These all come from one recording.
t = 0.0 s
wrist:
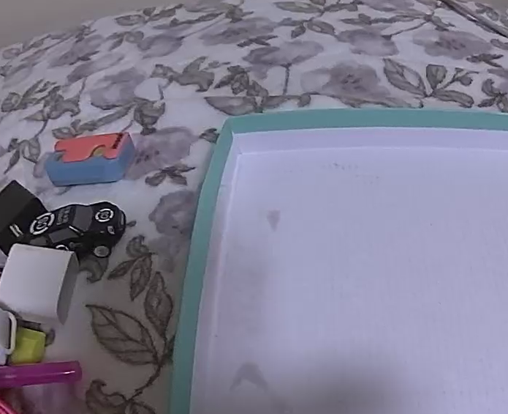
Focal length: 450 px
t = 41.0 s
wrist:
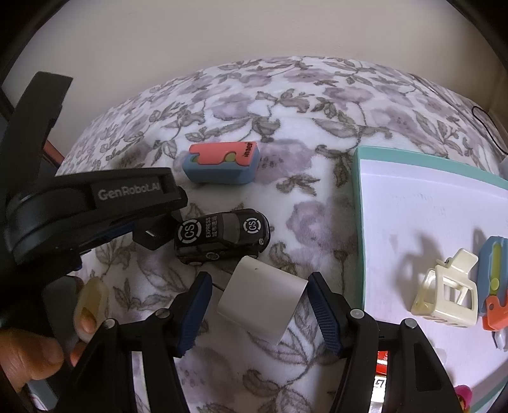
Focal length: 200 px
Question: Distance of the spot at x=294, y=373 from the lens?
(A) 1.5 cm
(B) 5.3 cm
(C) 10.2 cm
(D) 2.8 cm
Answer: C

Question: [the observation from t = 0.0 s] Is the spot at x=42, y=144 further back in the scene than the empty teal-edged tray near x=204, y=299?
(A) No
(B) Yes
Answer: B

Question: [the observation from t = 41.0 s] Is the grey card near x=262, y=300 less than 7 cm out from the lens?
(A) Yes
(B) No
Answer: B

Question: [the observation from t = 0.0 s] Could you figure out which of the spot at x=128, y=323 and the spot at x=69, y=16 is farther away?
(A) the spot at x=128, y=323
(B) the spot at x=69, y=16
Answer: B

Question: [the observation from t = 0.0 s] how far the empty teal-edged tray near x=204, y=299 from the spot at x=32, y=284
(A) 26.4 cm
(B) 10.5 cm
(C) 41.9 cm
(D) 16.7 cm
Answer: B

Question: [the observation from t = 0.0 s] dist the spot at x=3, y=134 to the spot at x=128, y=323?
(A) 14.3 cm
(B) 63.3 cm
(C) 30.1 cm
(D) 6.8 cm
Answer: C

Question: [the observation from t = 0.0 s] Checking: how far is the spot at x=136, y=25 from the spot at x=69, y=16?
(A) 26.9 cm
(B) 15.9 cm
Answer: B

